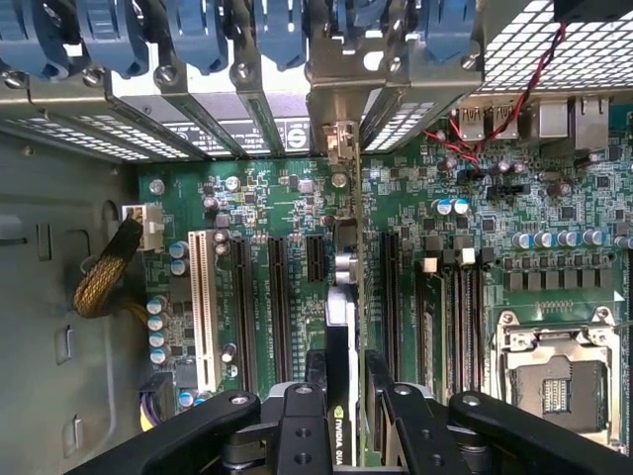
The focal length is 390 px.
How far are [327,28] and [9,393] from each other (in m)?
0.15

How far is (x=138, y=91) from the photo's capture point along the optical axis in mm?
105

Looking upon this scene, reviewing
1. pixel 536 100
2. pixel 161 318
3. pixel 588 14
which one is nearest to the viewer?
pixel 588 14

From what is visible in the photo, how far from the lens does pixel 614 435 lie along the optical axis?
0.738 feet

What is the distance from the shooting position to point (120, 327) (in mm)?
198

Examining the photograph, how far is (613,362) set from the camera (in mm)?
222

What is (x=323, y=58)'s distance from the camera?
10.2cm

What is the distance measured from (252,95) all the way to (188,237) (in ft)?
0.36

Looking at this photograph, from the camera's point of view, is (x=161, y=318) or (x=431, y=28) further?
(x=161, y=318)

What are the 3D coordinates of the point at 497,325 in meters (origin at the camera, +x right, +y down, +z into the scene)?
(0.102, 0.047, 0.220)

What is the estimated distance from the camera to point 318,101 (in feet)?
0.39

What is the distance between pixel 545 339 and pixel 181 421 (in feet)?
0.67

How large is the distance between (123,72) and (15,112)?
4.0cm

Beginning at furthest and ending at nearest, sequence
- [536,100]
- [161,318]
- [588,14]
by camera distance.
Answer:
1. [161,318]
2. [536,100]
3. [588,14]

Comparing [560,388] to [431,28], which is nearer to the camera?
[431,28]

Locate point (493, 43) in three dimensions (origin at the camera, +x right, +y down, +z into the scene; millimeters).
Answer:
(57, -64, 126)

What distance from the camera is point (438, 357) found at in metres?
0.22

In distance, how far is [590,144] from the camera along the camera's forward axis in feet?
0.61

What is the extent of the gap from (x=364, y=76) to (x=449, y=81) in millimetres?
23

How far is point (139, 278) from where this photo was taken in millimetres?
212

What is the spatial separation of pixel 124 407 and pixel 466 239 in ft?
0.65

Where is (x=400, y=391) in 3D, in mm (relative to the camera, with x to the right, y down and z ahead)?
(24, 44, 115)

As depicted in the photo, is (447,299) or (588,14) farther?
(447,299)
